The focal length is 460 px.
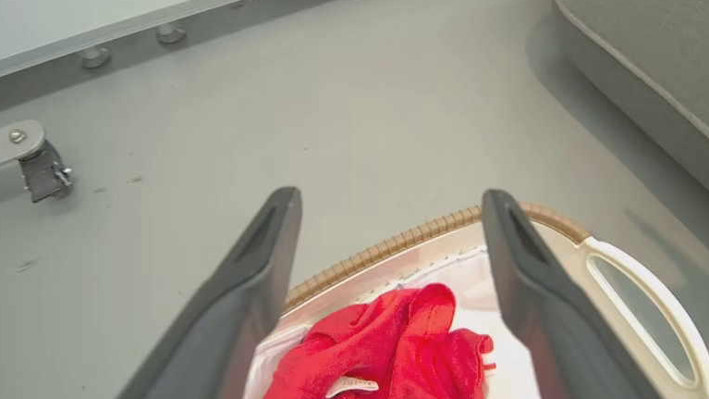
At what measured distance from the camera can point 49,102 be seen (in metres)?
0.576

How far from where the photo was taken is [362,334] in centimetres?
28.6

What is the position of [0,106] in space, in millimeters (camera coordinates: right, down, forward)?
(-450, -118, 573)

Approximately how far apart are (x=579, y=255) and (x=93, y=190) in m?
0.494

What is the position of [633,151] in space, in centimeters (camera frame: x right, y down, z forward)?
(33.8, -5.8, 51.7)

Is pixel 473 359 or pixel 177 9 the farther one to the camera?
pixel 177 9

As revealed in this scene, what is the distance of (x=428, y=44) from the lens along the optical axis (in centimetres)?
61.4

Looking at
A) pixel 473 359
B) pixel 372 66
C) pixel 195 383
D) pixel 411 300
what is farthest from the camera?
pixel 372 66

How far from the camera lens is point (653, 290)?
0.264 metres

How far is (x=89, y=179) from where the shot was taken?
1.698 feet

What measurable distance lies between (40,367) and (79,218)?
15.3cm

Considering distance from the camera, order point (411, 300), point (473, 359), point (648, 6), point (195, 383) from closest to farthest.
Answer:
point (195, 383) < point (473, 359) < point (411, 300) < point (648, 6)

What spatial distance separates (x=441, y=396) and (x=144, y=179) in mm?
397

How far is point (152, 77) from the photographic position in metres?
0.594

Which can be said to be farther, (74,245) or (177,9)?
(177,9)

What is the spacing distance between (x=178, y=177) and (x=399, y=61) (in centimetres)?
31.7

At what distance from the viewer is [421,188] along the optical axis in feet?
1.640

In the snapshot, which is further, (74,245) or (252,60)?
(252,60)

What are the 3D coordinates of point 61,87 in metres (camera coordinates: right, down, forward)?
(-0.381, -0.146, 0.588)

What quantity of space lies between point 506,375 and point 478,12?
51.7 centimetres

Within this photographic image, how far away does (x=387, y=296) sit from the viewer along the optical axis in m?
0.322

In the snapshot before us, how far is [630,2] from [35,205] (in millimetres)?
652

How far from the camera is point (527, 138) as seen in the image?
1.742 feet
